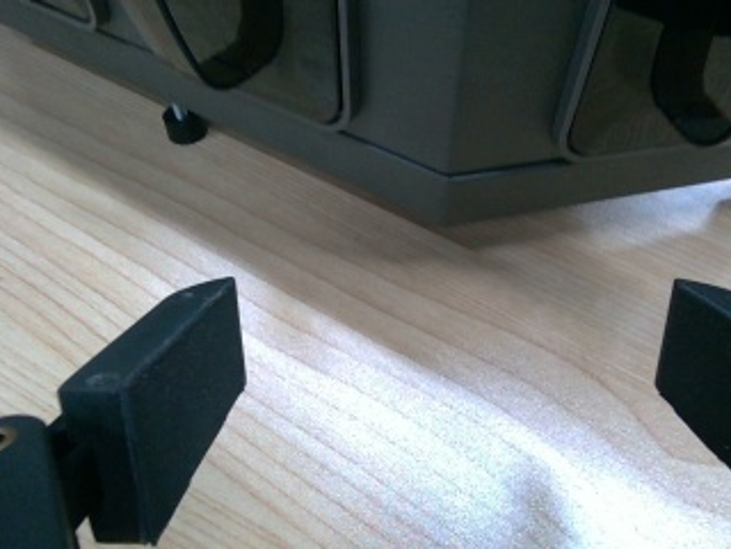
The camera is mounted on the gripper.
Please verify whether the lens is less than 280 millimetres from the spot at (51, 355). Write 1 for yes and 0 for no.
1
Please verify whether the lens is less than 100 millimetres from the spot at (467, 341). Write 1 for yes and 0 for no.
0
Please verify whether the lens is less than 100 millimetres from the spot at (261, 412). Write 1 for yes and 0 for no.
0
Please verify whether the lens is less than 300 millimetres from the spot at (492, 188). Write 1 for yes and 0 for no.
1
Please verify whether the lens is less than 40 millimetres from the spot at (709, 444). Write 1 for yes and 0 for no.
0
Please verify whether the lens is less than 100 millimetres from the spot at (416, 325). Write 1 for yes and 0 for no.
0
